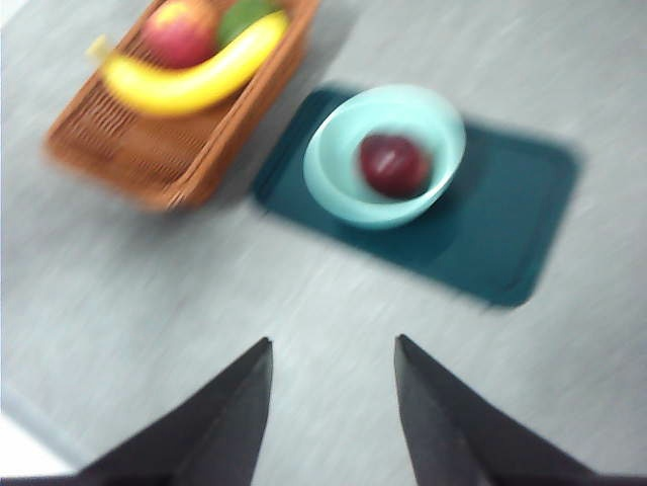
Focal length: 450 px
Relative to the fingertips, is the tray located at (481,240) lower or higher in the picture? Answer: higher
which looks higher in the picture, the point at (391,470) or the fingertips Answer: the fingertips
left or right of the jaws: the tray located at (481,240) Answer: right
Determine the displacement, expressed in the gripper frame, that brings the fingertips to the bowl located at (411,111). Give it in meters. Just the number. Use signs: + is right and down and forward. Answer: (0.067, -0.035, 0.290)
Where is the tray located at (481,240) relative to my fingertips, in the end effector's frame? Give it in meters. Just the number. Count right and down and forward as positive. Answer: (0.122, 0.062, 0.244)
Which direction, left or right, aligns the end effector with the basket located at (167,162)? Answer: left
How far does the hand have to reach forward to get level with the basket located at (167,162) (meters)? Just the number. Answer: 0.371
